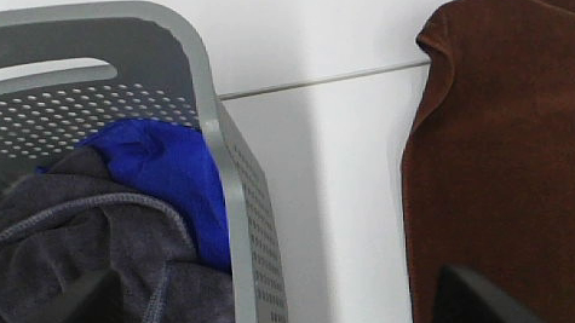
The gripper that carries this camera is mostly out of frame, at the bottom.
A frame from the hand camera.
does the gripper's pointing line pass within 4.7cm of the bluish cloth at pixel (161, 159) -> no
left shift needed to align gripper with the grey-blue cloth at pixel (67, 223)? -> yes
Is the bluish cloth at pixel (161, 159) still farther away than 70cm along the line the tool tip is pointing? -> no
